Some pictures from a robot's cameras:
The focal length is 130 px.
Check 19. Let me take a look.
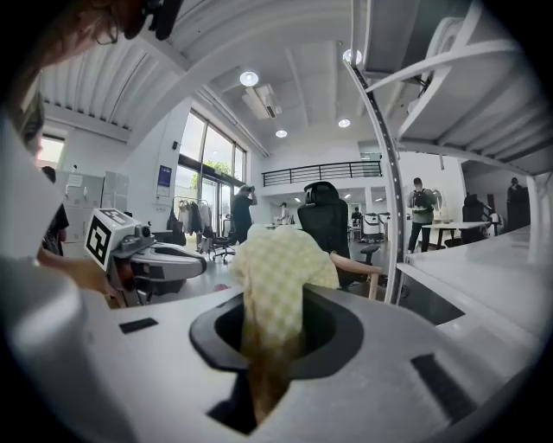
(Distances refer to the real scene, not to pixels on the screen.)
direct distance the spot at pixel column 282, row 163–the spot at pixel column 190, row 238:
5.43 m.
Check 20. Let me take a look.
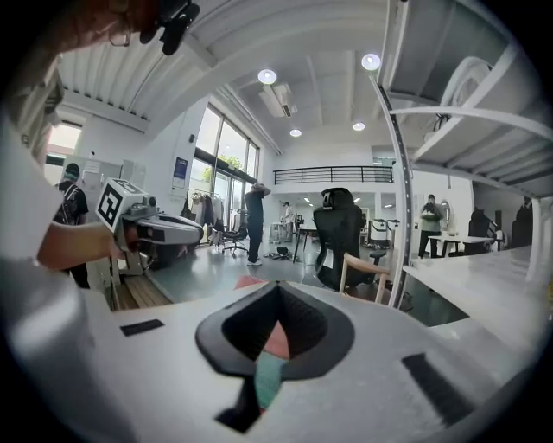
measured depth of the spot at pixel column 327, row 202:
1.03 m.
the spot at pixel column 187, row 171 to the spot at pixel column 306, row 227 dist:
3.03 m.
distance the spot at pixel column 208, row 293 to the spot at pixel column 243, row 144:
5.52 m.
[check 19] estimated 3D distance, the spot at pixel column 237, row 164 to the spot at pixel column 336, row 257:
5.95 m.
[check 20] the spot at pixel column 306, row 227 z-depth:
2.70 m.
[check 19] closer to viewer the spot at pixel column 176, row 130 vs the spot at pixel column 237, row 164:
The spot at pixel column 176, row 130.
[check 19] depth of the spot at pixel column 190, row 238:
3.25 m.
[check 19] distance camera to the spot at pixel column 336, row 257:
0.60 m.
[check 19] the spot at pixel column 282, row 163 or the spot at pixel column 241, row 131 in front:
The spot at pixel column 241, row 131.
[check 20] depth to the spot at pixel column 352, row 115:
4.78 m.
